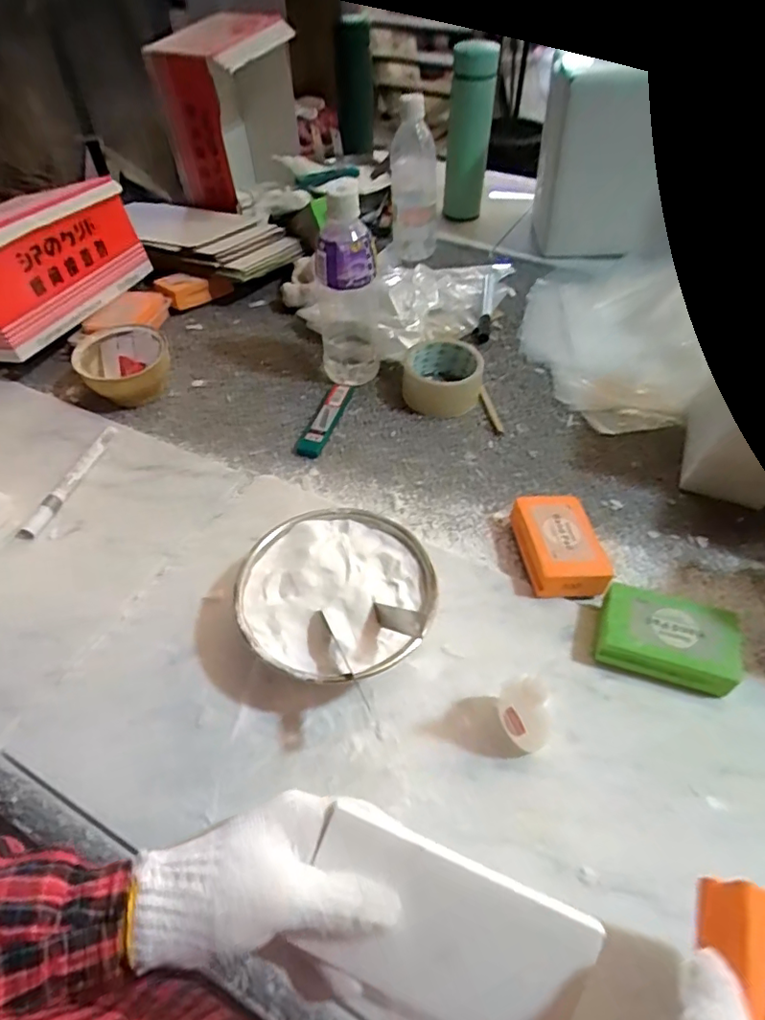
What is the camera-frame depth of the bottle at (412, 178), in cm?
80.6
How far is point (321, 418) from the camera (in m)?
0.610
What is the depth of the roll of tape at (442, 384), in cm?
63.6
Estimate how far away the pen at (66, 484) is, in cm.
54.5
